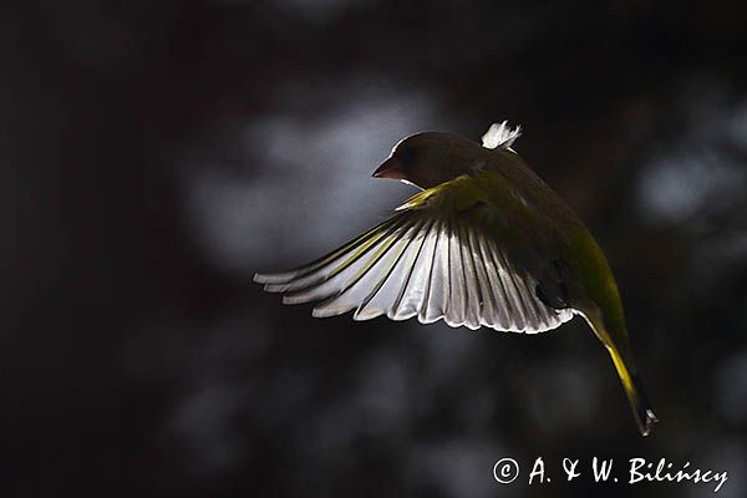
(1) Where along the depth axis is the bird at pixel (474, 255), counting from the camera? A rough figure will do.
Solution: 0.42 m
